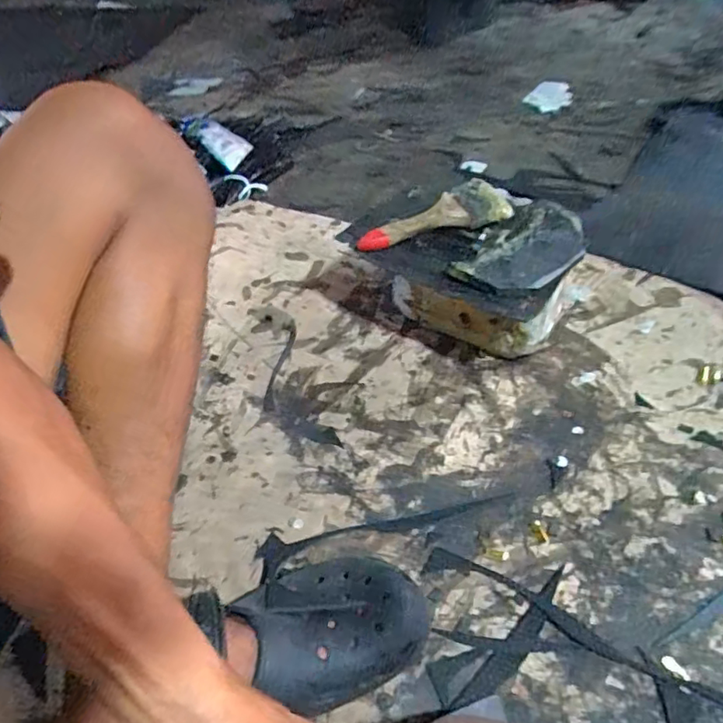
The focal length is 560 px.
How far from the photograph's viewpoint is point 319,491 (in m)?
0.544

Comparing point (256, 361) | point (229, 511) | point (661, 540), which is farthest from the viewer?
point (256, 361)

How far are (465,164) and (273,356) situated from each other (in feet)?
1.634

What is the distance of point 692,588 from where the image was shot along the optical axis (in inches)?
18.13

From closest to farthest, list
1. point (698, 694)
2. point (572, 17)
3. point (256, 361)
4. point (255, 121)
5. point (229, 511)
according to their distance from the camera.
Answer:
point (698, 694) < point (229, 511) < point (256, 361) < point (255, 121) < point (572, 17)

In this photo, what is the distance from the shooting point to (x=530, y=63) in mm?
1270

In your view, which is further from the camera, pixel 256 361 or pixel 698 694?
pixel 256 361

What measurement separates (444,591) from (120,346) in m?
0.325

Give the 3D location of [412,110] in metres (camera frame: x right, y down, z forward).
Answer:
(0.096, -0.471, 1.057)

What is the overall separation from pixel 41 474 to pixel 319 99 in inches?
42.88

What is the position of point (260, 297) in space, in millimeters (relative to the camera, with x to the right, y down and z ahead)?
(-133, -84, 741)

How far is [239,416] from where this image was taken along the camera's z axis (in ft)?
2.028

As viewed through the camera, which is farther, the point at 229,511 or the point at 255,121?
the point at 255,121

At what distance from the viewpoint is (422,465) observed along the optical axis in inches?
21.84

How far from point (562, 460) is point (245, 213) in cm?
56.0

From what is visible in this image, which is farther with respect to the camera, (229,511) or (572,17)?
(572,17)

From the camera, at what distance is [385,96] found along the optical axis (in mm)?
1068

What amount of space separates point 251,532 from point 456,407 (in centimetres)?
24.2

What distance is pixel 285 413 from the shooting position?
2.017ft

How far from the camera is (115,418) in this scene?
357 mm

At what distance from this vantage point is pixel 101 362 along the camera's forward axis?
35.4cm

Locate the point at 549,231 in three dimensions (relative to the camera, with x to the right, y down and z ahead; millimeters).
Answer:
(190, -132, 570)

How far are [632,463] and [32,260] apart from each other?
531 mm
